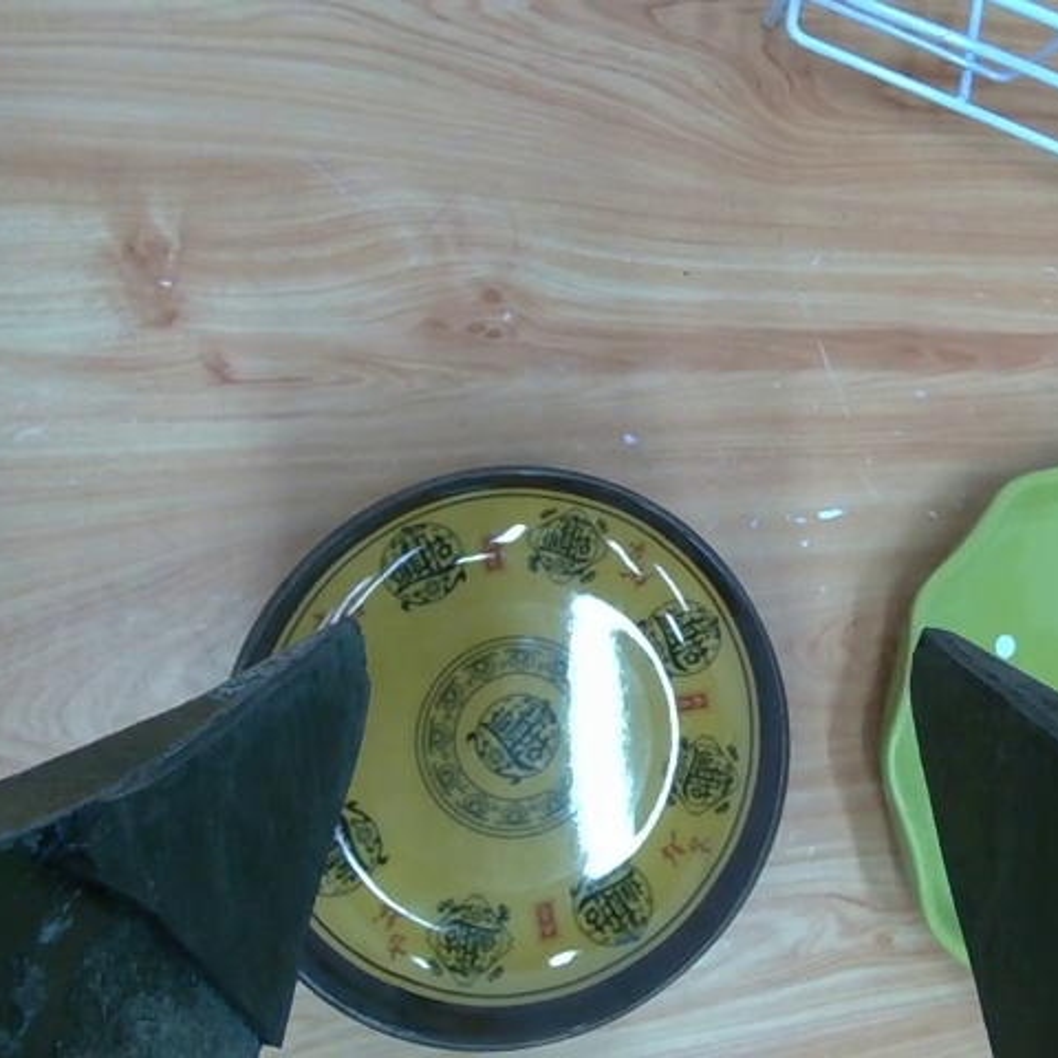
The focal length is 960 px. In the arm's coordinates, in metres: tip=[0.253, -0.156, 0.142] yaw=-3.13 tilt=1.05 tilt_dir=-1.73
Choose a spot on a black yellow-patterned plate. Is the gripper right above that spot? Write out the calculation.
Black yellow-patterned plate: at (569, 783)
Going straight down, the gripper lands at: (514, 654)
Offset right in the image ≈ 0.017 m
Offset up in the image ≈ -0.035 m
Image right, in the arm's axes = (cos(yaw), sin(yaw)) = (cos(-3.13), sin(-3.13)) = (-1.000, -0.012)
Image up, in the arm's axes = (-sin(yaw), cos(yaw)) = (0.012, -1.000)
Move = offset right · image right + offset up · image up = 0.017 · (-1.000, -0.012) + (-0.035) · (0.012, -1.000) = (-0.017, 0.035) m
New position = tip + move = (0.253, -0.156) + (-0.017, 0.035) = (0.236, -0.121) m
Distance to move = √((-0.017)² + 0.035²) = 0.039 m
Lined up (within 0.02 m)? 0.039 ≥ 0.02, so no
